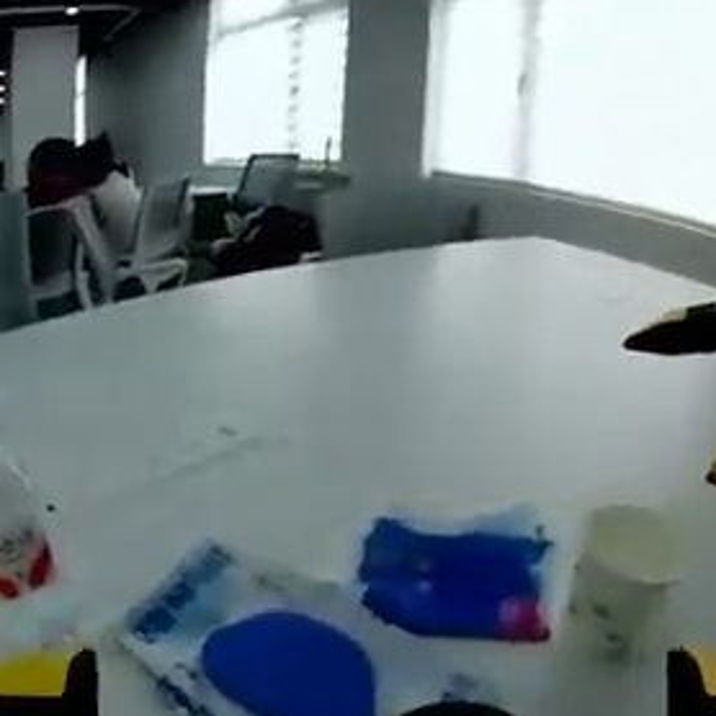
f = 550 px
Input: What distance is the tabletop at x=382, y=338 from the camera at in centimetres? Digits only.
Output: 81.2
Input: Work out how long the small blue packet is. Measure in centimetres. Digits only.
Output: 12.8
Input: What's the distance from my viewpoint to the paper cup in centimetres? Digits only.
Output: 28.5
